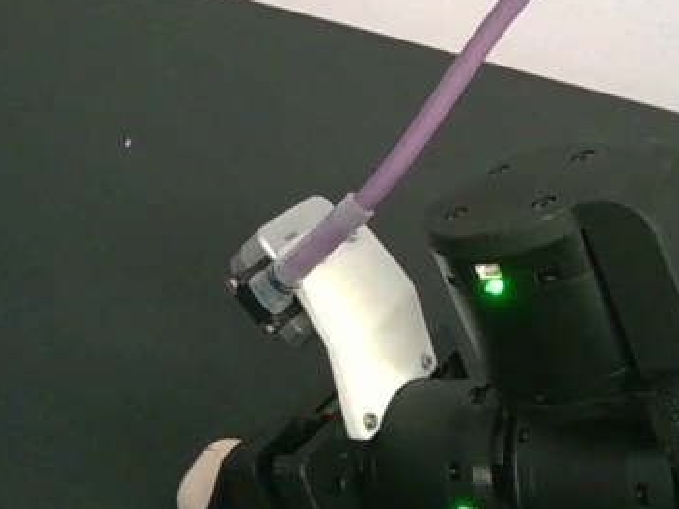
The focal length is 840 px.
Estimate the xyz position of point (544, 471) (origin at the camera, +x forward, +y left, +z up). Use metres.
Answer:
(0.233, -0.055, -0.058)

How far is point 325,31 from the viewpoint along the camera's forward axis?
0.647 m

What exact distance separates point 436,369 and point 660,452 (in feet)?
0.298

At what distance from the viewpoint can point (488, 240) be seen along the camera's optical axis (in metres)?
0.201

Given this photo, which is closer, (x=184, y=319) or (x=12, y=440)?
(x=12, y=440)

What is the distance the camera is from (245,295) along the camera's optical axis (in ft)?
0.925

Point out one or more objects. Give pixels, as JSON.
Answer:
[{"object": "charging case", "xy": [205, 481]}]

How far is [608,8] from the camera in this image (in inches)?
26.53

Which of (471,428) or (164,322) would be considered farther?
(164,322)

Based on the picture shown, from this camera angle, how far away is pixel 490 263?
20.4cm

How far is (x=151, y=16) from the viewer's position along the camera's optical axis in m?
0.603

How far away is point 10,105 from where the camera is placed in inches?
19.89

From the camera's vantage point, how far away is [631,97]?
743 mm

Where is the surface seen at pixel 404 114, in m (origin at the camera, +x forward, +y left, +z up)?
(0.605, -0.047, 0.102)

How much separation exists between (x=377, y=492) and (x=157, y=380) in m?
0.173

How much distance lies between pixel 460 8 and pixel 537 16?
0.211ft

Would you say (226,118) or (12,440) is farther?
(226,118)

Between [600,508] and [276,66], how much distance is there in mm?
446
